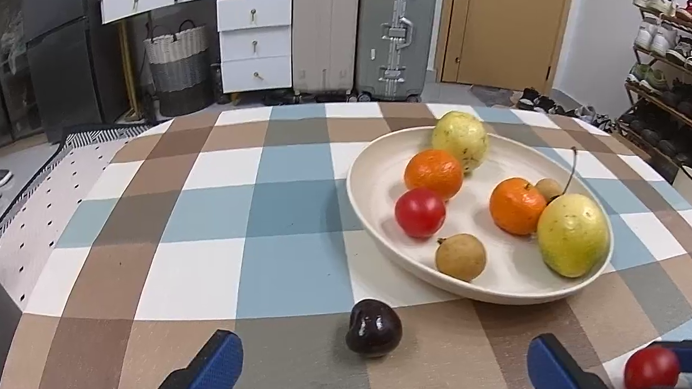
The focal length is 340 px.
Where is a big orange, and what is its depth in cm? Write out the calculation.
Location: (436, 170)
Opposite edges: (407, 164), (462, 181)
Size in the image = √((462 − 407)² + (181 − 164)²) = 58 px
Actual size ≈ 4.6 cm
Distance = focal length × actual size / size in the image = 340 × 4.6 / 58 = 27.0 cm
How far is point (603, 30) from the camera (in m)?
1.997
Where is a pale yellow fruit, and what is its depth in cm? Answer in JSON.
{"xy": [572, 230], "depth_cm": 20.9}
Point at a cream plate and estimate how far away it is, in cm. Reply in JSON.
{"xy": [516, 275], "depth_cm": 23.4}
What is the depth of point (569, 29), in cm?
236.1
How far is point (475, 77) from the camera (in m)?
2.601
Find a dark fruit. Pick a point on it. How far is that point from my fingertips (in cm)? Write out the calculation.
Where the fingertips would meet: pixel (384, 324), depth ≈ 13.1 cm
Dark fruit: pixel (373, 328), depth ≈ 17.0 cm
Ahead = object depth − fingertip depth = 17.0 − 13.1 = 3.9 cm
Right of the fingertips ≈ -0.5 cm
Down from the fingertips ≈ 1.3 cm
Total distance = √(ahead² + right² + down²) = √(3.9² + (-0.5)² + 1.3²) = 4.1 cm
